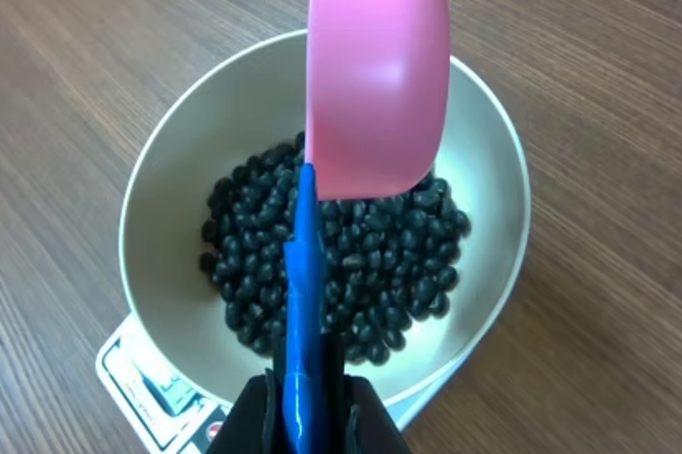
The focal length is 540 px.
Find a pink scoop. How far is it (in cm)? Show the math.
Location: (378, 22)
Opposite edges: (308, 65), (448, 65)
Span in pixels = 448 - 308 = 140 px
Real span ≈ 3.7 cm
Distance from the camera = focal length × real span / span in pixels = 540 × 3.7 / 140 = 14.3 cm
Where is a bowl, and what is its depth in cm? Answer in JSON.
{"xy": [236, 112], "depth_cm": 26.8}
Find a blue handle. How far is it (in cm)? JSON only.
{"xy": [305, 252], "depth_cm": 9.5}
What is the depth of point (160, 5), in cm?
43.1
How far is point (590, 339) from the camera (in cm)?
25.8
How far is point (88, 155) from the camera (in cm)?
39.4
